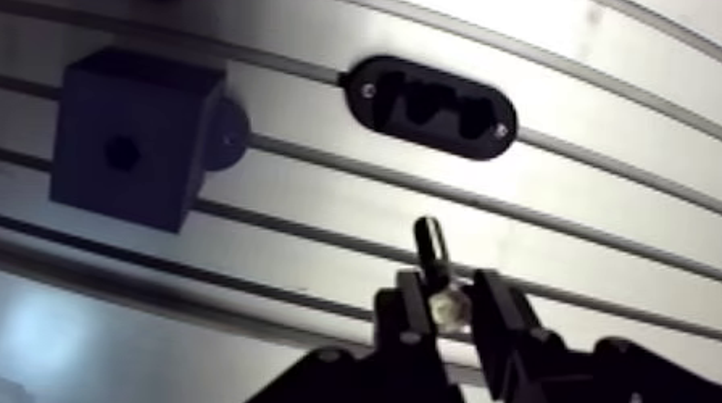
distance from camera to the block located at (134, 136)?
Answer:
0.290 m
What's the range from the camera to the point at (13, 184)?
Answer:
0.369 m
I'd like the distance from the camera to the black oval holder located at (435, 107).
Answer:
0.347 m
How far from the block located at (134, 136) is the point at (13, 184)?
Answer:
0.146 m
Could you tell me how far apart the point at (502, 170) and the black oval holder located at (435, 107) really are?
Answer:
0.066 m
Tell me how far into the scene the point at (439, 192) sits, measured from the camera.
Answer:
0.391 m
Tell me how far into the scene the point at (402, 150) sits, measured from the camera.
Answer:
0.374 m
